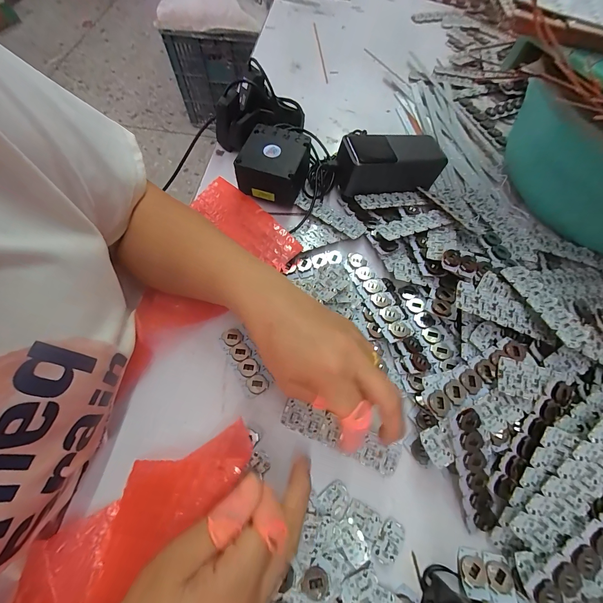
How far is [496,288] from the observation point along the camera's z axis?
288 mm

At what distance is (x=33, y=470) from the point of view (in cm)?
17.5

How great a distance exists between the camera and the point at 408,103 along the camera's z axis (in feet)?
1.531

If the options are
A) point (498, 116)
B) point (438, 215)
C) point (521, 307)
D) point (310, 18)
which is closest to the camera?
point (521, 307)

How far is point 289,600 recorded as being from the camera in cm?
21.6

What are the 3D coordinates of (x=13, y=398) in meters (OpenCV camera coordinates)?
(-0.154, 0.052, 0.159)

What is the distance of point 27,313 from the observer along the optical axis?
0.552 ft

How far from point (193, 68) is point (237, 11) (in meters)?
0.302

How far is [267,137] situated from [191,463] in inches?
13.61

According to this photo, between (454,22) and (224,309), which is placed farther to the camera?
(454,22)

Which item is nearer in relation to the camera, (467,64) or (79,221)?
(79,221)

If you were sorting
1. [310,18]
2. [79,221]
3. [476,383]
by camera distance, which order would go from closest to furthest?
[79,221] < [476,383] < [310,18]

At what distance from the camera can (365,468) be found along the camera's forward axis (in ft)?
0.863

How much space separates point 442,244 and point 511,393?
16.2 cm

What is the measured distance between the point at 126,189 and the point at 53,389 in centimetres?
16.6

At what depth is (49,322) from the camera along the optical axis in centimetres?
17.8

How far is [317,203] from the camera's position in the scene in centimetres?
37.1

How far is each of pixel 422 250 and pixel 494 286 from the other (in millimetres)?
79

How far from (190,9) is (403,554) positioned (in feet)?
5.465

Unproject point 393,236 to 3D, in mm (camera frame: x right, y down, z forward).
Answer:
(102, -72, 330)

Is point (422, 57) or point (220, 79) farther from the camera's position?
point (220, 79)

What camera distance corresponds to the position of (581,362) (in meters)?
0.268

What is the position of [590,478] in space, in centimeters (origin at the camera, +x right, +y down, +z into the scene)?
(21.6, 13.2, 22.1)
